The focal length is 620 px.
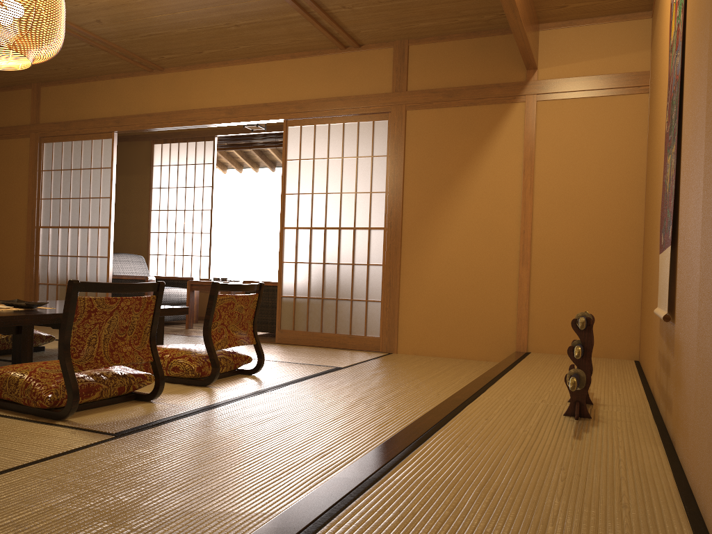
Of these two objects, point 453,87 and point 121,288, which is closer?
point 121,288

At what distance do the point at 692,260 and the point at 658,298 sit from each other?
3.48ft

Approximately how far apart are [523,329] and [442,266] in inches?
30.5

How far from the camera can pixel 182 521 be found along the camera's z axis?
4.80 ft

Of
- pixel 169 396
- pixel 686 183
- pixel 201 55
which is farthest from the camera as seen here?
pixel 201 55

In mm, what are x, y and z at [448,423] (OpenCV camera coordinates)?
(325, 507, 2172)

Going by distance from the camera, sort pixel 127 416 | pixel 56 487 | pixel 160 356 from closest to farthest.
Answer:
pixel 56 487 < pixel 127 416 < pixel 160 356

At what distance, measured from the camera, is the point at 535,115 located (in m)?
4.52

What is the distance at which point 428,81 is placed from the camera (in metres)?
4.84

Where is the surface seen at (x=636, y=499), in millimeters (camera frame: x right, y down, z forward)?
(667, 524, 1465)

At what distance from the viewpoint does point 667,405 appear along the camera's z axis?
2.22 metres

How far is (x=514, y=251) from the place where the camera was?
457cm

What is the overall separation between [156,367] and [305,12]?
9.54 ft

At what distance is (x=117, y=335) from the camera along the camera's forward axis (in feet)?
8.44

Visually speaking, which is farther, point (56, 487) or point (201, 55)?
point (201, 55)

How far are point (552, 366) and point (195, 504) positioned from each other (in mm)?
2747

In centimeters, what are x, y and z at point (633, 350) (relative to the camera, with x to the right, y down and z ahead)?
(192, 49, 426)

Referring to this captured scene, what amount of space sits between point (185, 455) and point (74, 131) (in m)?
5.25

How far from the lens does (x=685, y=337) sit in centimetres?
178

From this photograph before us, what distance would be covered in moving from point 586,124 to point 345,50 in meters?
2.03

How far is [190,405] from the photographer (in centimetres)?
274

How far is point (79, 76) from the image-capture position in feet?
20.2

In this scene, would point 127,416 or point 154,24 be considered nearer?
point 127,416
